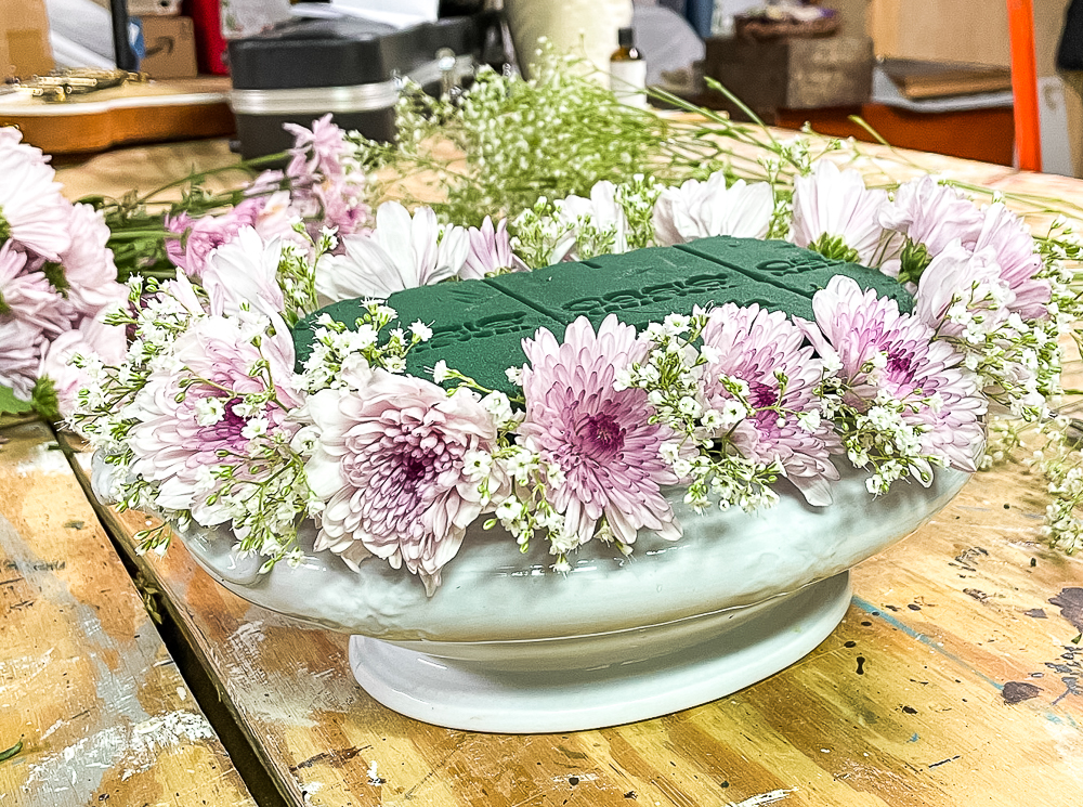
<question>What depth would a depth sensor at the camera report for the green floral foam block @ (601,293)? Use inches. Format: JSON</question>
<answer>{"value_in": 23.6}</answer>
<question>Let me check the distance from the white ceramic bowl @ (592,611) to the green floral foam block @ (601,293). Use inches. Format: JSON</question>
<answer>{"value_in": 4.6}</answer>
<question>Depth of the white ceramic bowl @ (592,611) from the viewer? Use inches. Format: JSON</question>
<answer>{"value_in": 22.3}</answer>
